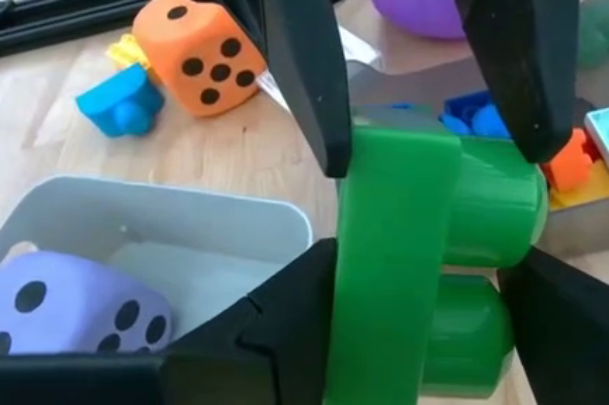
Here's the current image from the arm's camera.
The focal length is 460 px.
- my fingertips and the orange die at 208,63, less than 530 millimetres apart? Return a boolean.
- true
